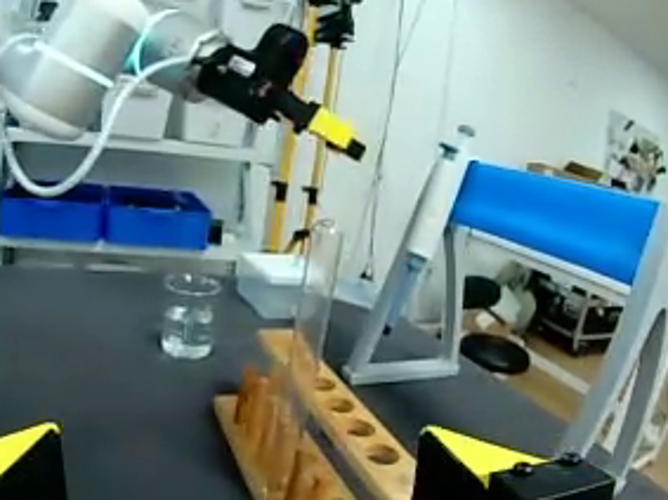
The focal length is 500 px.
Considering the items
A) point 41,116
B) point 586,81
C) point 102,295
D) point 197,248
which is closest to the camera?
point 41,116

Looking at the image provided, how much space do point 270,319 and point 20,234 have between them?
141.1cm

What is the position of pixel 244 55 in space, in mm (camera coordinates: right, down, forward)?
(-90, -208, 497)

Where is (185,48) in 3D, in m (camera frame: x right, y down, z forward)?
(-0.157, -0.225, 0.500)

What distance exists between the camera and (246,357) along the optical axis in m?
0.571

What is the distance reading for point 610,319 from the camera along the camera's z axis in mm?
3181

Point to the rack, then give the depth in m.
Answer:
[315,498], 0.268 m

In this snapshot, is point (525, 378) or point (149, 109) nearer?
point (149, 109)

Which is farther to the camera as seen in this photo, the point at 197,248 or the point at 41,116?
the point at 197,248

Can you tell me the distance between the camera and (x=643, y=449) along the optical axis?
192.7 centimetres

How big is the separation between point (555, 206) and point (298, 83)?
1.661 meters

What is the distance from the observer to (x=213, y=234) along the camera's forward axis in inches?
81.10

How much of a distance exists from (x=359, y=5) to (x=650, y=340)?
2692 millimetres

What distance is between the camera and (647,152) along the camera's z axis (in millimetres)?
4325

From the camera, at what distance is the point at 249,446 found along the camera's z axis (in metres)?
0.374

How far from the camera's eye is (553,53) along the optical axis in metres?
3.408

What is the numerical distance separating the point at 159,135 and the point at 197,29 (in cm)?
134.8

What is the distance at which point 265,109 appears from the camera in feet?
1.563
